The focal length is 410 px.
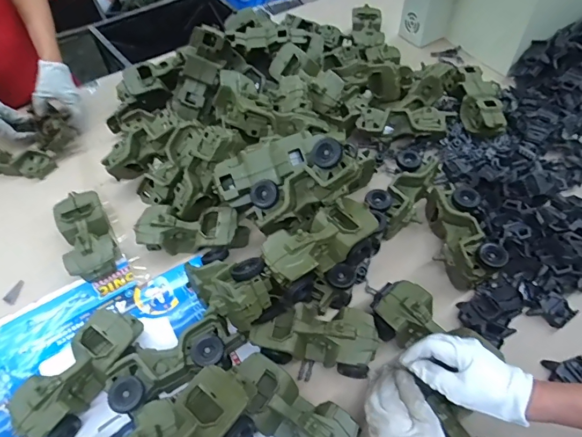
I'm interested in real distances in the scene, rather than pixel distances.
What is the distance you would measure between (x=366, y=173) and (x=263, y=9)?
113.0 centimetres

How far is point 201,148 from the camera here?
707 mm

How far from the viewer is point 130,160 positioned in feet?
2.55

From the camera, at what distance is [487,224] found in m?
0.69

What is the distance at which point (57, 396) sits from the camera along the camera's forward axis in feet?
1.75

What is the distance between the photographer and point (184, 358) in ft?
1.81

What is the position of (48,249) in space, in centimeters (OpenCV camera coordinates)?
(-43.6, 5.7, 73.9)

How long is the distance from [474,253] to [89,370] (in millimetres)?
592

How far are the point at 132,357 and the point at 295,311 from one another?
229 mm

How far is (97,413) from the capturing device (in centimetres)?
57.7

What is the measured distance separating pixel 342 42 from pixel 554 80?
1.571ft

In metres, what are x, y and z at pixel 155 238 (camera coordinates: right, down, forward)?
(-0.228, 0.033, 0.692)

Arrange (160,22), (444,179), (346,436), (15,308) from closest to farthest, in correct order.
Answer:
(346,436) → (15,308) → (444,179) → (160,22)

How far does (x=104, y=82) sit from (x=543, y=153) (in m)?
1.00

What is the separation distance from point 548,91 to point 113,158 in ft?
3.02

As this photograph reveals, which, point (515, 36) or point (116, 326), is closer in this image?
point (116, 326)

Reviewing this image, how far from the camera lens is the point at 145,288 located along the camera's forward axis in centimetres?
69.5

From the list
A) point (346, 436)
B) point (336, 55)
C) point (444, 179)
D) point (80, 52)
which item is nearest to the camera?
point (346, 436)

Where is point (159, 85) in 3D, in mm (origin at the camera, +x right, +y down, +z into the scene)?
(-267, -269, 833)

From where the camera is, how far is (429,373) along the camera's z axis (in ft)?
1.56

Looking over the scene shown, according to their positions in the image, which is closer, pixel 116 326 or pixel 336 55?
pixel 116 326

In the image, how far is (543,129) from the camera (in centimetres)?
82.2

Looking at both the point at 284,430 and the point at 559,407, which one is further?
the point at 284,430
